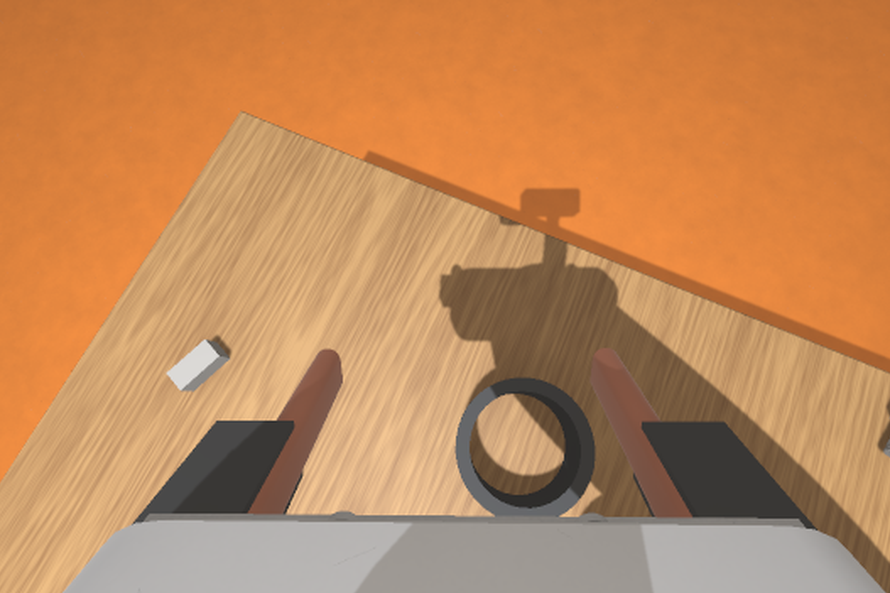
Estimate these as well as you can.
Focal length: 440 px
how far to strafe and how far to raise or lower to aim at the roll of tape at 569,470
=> Right 77mm / down 166mm.
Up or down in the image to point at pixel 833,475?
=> Down.
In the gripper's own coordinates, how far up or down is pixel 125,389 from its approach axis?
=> Down 141mm.
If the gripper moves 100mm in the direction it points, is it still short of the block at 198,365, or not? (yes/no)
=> Yes.
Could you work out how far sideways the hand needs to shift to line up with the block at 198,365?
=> Left 211mm.
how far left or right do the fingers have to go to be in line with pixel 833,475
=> Right 284mm.
